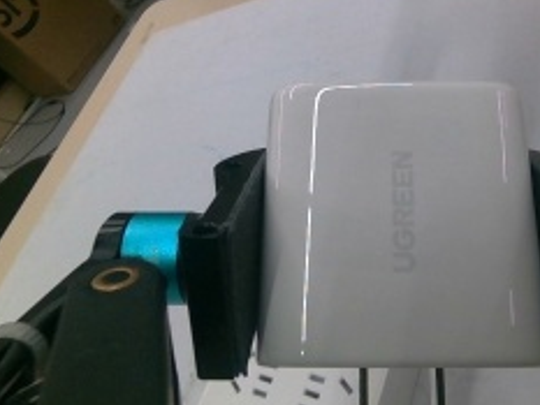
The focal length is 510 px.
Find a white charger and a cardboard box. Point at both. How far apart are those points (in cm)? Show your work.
White charger: pixel (404, 274), depth ≈ 8.7 cm
Cardboard box: pixel (42, 21), depth ≈ 223.2 cm
Gap across the image ≈ 155.9 cm
Depth gap = 223.2 - 8.7 = 214.5 cm
Straight-line distance = √(gap across the image² + depth gap²) = √(155.9² + 214.5²) = 265.2 cm
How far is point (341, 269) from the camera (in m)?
0.088
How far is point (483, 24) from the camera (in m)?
0.338
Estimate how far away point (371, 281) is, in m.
0.087
